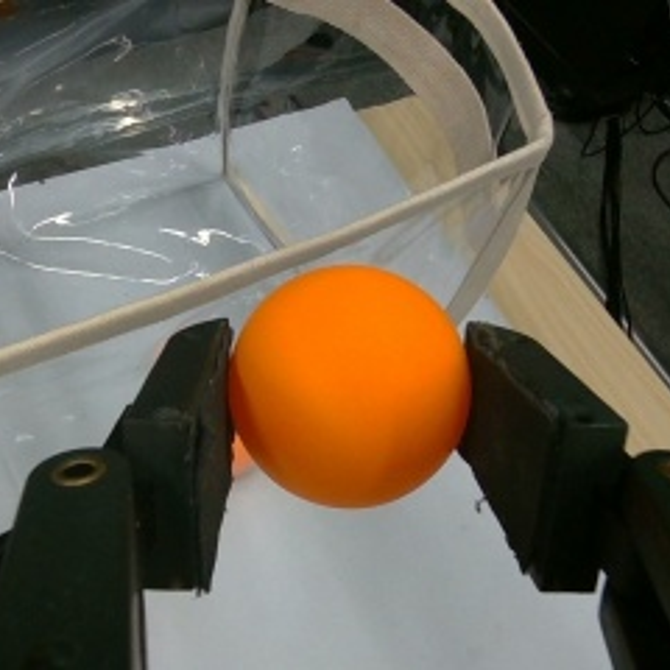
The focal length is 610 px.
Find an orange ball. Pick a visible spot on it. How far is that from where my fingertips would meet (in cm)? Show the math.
Where the fingertips would meet: pixel (345, 369), depth ≈ 11.2 cm
Orange ball: pixel (350, 381), depth ≈ 8.3 cm
Ahead = object depth − fingertip depth = 8.3 − 11.2 = -2.9 cm
Right of the fingertips ≈ -0.2 cm
Down from the fingertips ≈ 0.0 cm
Straight-line distance = √(ahead² + right² + down²) = √((-2.9)² + (-0.2)² + 0.0²) = 2.9 cm
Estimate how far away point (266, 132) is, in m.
0.459
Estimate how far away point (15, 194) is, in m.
0.388
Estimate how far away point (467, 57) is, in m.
0.278
